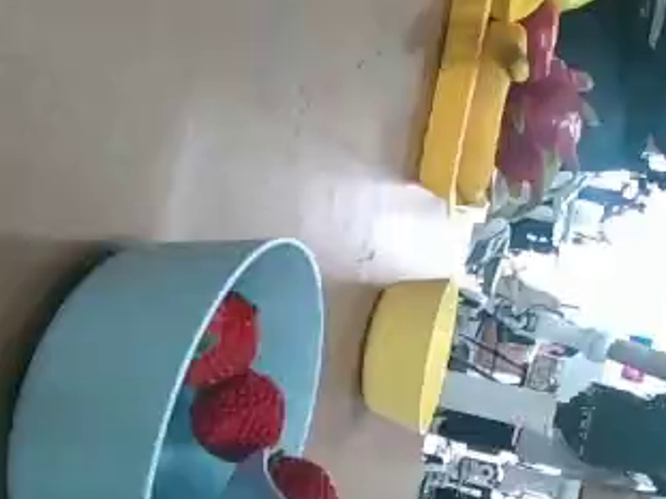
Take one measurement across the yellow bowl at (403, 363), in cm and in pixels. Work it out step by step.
Physical size ≈ 9.9 cm
Edge pixels: (393, 420), (420, 281)
Size in pixels = √((420 - 393)² + (420 - 281)²) = 142 px
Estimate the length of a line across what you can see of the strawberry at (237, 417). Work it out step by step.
Physical size ≈ 3.0 cm
Edge pixels: (193, 435), (283, 400)
Size in pixels = √((283 - 193)² + (435 - 400)²) = 97 px
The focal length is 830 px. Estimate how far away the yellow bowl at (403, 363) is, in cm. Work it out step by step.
Depth = focal length · physical size / size in pixels = 830 · 9.9 / 142 = 57.9 cm
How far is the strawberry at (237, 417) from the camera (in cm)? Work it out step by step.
Depth = focal length · physical size / size in pixels = 830 · 3.0 / 97 = 25.7 cm
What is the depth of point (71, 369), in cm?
19.4
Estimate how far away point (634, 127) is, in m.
1.21
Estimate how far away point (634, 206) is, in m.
6.36
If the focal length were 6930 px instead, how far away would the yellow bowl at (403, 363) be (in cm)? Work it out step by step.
Depth = focal length · physical size / size in pixels = 6930 · 9.9 / 142 = 483.1 cm
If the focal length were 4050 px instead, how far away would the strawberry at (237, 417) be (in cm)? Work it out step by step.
Depth = focal length · physical size / size in pixels = 4050 · 3.0 / 97 = 125.3 cm
